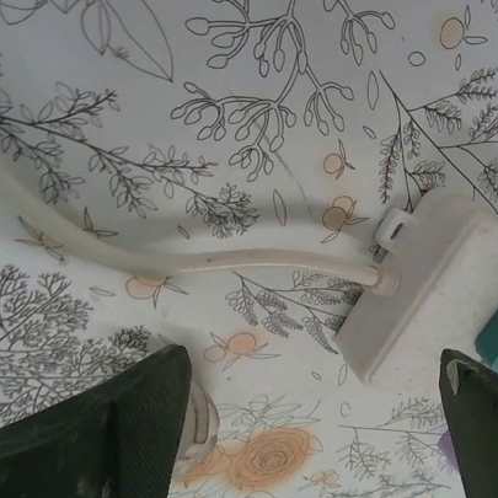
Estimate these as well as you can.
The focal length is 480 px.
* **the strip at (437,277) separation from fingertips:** 2.1 inches
